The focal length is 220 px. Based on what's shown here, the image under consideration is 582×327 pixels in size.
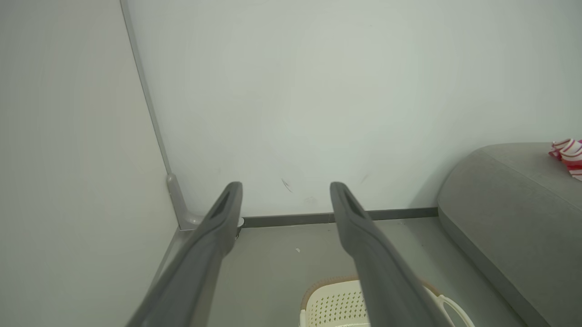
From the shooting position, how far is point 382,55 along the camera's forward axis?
52.5 centimetres

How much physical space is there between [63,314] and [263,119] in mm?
500

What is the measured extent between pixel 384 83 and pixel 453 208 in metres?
0.441

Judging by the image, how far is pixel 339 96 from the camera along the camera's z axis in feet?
1.856

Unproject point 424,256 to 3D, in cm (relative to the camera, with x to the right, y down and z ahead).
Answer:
(40.0, 30.0, 65.7)

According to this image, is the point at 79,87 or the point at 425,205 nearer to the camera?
the point at 79,87

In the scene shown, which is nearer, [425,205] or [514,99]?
[514,99]

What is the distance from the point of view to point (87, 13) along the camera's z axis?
32.4 cm

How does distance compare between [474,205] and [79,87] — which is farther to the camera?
[474,205]

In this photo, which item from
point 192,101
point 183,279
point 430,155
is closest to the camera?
point 183,279

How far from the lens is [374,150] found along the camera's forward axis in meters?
0.656

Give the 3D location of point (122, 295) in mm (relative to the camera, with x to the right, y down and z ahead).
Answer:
(-322, 262, 401)

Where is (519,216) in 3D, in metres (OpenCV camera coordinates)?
(0.515, 0.134, 0.476)

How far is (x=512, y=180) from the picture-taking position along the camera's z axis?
50.4 centimetres

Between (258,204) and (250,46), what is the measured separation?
0.457m

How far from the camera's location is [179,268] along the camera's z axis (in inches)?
2.49

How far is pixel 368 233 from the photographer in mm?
74

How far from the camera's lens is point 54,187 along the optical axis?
0.914ft

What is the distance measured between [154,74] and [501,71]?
880mm

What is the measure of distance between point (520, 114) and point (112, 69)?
1.052m

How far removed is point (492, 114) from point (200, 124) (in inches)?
32.60

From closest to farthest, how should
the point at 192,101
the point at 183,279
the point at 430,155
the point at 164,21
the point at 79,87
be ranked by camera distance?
the point at 183,279
the point at 79,87
the point at 164,21
the point at 192,101
the point at 430,155

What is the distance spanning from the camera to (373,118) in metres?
0.606
